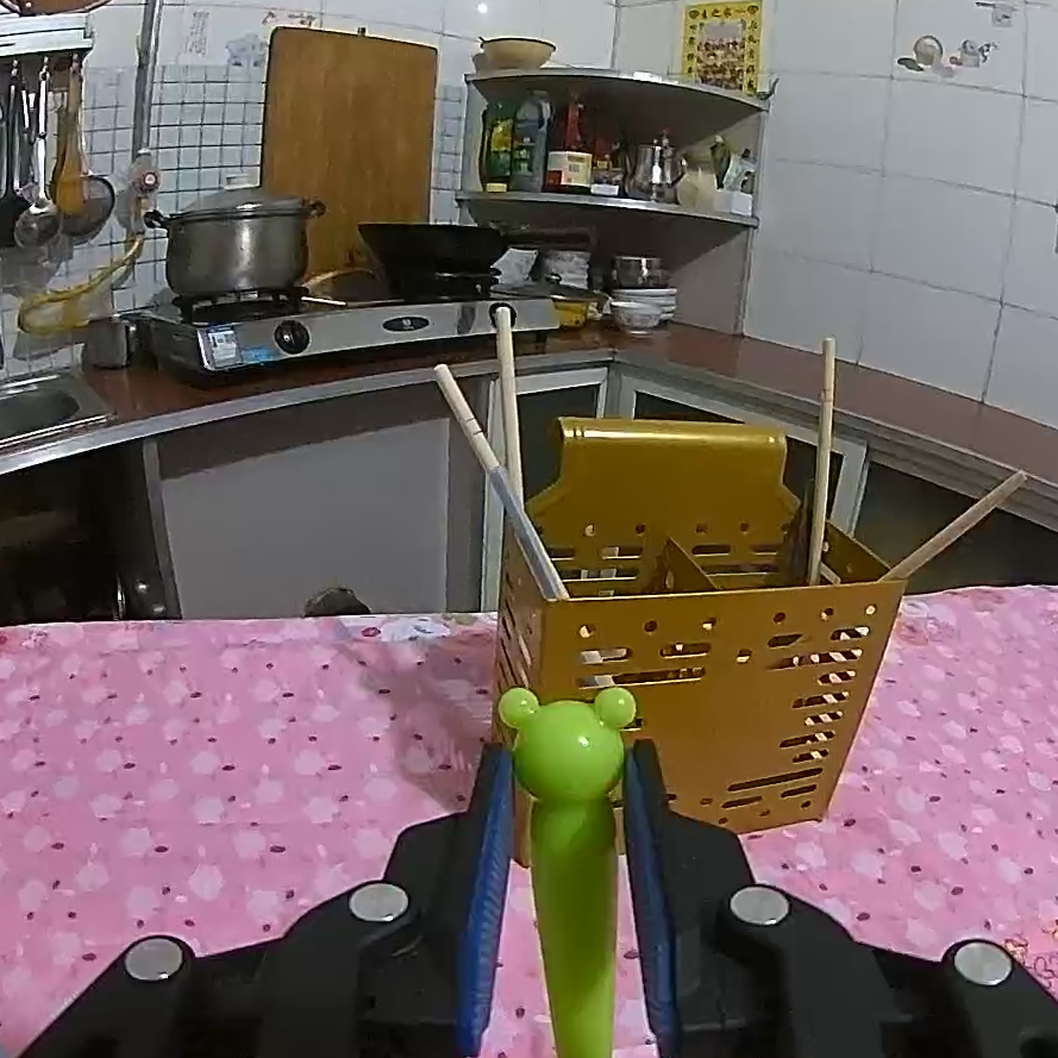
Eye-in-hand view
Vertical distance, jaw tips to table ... 148 millimetres
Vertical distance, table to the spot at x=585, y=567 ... 97 millimetres
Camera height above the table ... 241 millimetres
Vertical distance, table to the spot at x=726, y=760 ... 45 millimetres
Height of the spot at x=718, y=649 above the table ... 102 millimetres
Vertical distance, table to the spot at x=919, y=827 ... 0 millimetres
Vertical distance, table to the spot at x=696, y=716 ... 71 millimetres
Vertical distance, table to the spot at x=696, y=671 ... 92 millimetres
